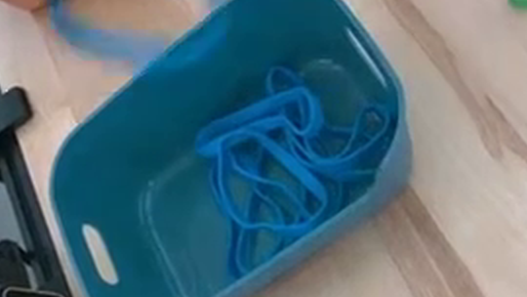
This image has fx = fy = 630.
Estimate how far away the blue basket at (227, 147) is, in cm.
28.1
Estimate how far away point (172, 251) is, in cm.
32.3
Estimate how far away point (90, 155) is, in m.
0.304
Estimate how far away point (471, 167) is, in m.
0.266
